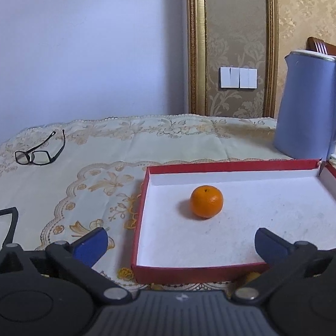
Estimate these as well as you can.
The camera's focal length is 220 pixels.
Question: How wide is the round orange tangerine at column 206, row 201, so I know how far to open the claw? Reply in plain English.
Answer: It's about 0.044m across.

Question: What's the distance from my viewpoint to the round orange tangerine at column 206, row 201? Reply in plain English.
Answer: About 0.278m.

